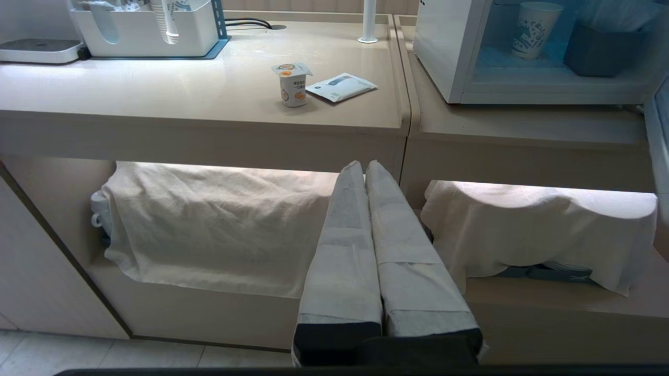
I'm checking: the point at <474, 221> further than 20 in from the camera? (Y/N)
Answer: Y
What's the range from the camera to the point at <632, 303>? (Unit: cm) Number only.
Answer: 87.1
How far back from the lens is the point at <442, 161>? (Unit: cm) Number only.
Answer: 59.3
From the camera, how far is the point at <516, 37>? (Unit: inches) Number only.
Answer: 25.9
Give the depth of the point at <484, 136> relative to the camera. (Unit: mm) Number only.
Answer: 549
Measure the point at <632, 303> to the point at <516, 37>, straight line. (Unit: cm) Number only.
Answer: 75.5
